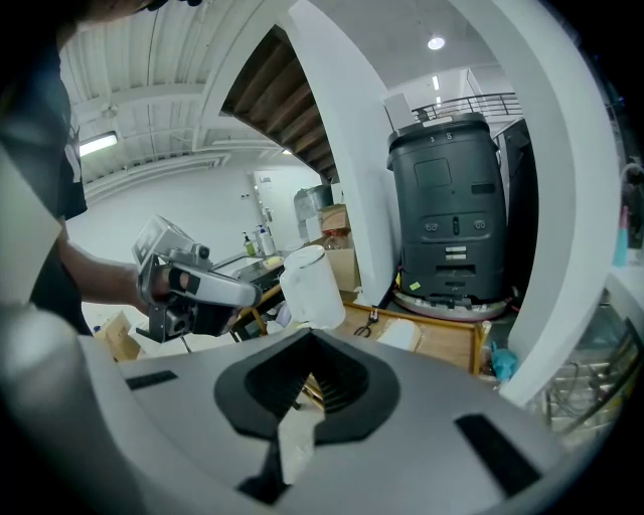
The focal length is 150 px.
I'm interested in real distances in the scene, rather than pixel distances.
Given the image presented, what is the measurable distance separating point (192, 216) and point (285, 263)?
2936 mm

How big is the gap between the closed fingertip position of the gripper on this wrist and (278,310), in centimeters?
56.2

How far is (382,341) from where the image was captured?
0.347 meters

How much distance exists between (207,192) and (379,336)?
341.0cm

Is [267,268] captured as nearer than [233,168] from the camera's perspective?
Yes

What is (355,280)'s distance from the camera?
35.06 inches

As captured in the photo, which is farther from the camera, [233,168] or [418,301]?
[233,168]

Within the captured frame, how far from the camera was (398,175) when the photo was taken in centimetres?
67.6

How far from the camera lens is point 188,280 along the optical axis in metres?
0.135

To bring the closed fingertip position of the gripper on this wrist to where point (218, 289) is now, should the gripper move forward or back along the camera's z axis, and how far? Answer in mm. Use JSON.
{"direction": "forward", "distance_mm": 36}

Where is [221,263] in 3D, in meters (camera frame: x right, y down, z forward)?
(-0.795, 0.049, 1.174)

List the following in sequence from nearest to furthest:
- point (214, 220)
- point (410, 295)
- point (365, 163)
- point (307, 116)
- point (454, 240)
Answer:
point (454, 240), point (365, 163), point (410, 295), point (307, 116), point (214, 220)

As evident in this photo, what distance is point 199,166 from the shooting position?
221.7cm

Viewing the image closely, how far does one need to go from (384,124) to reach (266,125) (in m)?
1.640

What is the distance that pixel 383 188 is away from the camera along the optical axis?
94.3cm

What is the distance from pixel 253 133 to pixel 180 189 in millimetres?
1686

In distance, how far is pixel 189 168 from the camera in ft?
6.816

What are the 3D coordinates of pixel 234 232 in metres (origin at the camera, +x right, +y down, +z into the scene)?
(-1.625, -0.493, 2.843)

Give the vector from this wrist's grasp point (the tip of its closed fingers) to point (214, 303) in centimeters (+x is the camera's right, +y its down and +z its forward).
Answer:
(-10.0, -0.4, 3.5)

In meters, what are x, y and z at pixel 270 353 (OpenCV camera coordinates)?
(-0.025, 0.053, 0.074)

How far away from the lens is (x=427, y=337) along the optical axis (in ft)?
1.056

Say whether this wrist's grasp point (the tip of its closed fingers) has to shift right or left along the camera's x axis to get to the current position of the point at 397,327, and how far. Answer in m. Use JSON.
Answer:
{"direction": "right", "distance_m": 0.235}

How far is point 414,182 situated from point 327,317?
0.714 metres

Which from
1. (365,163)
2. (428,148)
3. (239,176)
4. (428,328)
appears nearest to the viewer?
(428,328)

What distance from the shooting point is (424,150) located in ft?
1.701

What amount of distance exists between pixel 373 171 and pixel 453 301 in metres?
0.873

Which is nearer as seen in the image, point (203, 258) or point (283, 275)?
point (203, 258)
